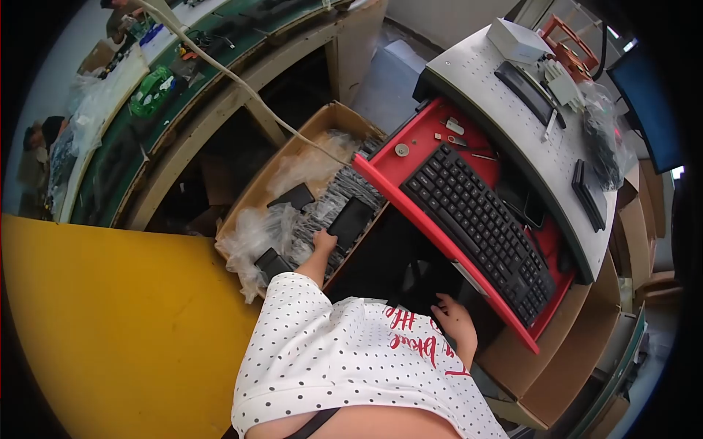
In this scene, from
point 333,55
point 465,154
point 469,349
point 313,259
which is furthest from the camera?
point 333,55

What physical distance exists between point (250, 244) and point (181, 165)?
334 mm

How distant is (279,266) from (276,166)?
1.078 ft

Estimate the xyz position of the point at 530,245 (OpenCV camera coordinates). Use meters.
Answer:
(0.388, 0.036, 0.353)

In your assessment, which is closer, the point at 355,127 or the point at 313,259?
the point at 313,259

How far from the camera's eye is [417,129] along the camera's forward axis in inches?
15.91

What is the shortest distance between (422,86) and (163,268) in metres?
0.849

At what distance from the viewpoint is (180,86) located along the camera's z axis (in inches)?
13.46

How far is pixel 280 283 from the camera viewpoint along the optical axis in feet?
0.991

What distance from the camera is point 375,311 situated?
13.96 inches

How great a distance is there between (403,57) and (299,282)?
1.499m

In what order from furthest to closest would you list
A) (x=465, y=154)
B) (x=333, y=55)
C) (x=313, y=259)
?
(x=333, y=55)
(x=313, y=259)
(x=465, y=154)

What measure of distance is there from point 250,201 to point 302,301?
56.5 cm

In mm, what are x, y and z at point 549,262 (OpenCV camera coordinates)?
(484, 79, 363)

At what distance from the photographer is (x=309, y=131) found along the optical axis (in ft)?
2.458

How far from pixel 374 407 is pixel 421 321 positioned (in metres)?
0.225

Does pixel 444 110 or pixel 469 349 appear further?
pixel 444 110

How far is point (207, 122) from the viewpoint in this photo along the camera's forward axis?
0.464 meters

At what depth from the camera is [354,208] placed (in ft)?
2.368

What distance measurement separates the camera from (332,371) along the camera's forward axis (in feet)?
0.517

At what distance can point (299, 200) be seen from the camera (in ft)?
2.549

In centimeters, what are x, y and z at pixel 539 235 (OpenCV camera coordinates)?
(44.0, 1.4, 37.0)

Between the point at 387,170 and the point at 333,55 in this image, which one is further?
the point at 333,55
